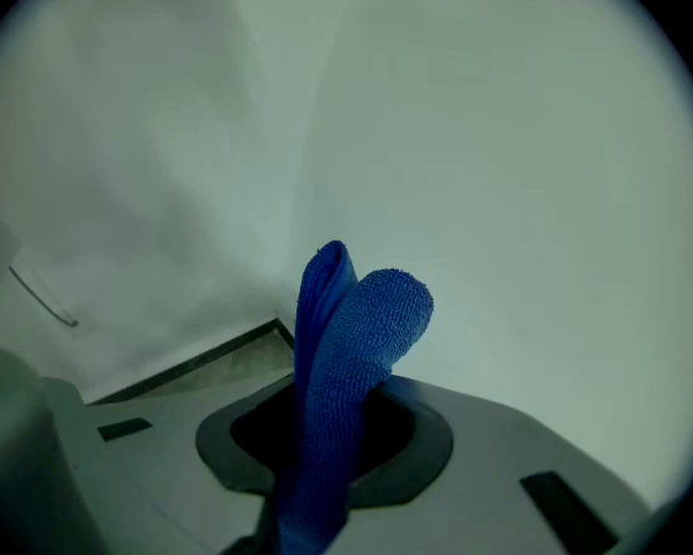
Quick check: how far is the blue cloth at (347, 375) from pixel (473, 228) in cm?
roughly 28.5 centimetres

Can you tell how far the blue cloth at (347, 375) is from the camera in cm?
roughly 7.7 centimetres

How far into the scene is pixel (474, 262), counting from the camera in cm?
roughly 26.4 centimetres

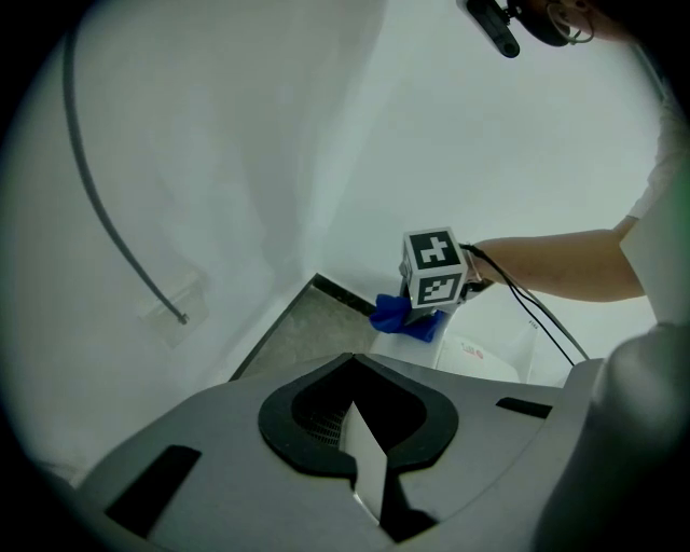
Quick check: how far is pixel (313, 270) from pixel (360, 151) in cm?
roughly 52.9 centimetres

Can you tell how far pixel (340, 233) is from the camera in cm?
roughly 65.5 centimetres

How far into the scene is pixel (378, 126), counting from the camera in cm?
roughly 42.1 centimetres

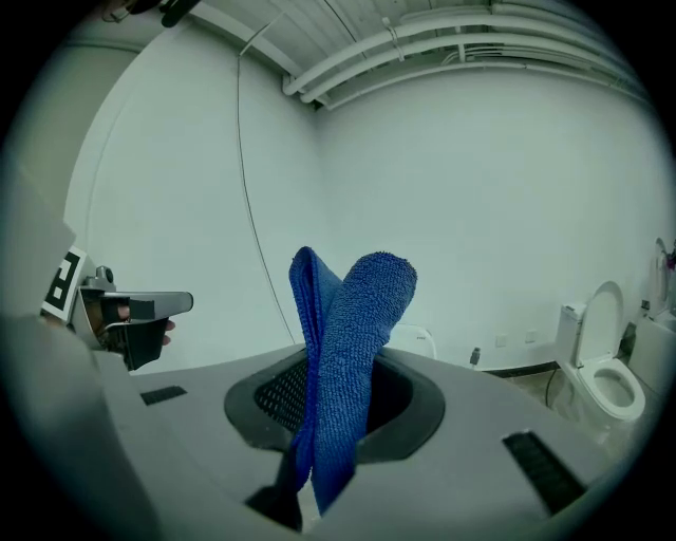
Quick check: how far is pixel (414, 310) from the cloth at (359, 346) in cm?
roughly 117.0 centimetres

Can you tell how far pixel (414, 310) is from the camera in cm?
roughly 108.0 centimetres

How far into the scene is the cloth at (359, 346), counting from the camera in cm?
roughly 7.9 centimetres

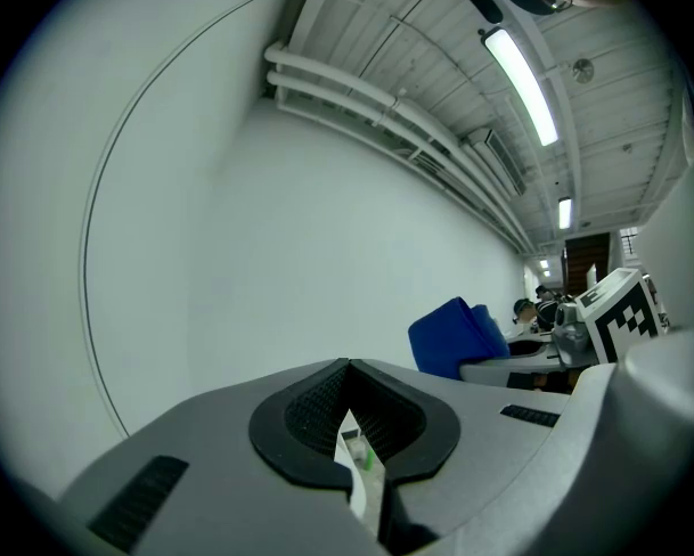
Quick check: how far is pixel (201, 245) from the cloth at (456, 336) in cm?
roughly 114.1 centimetres

Can you tell how far pixel (339, 302) is from the camera in cm?
roughly 114.0 centimetres

How far into the scene is the cloth at (456, 336), counting from the camera in cm?
roughly 15.5 centimetres

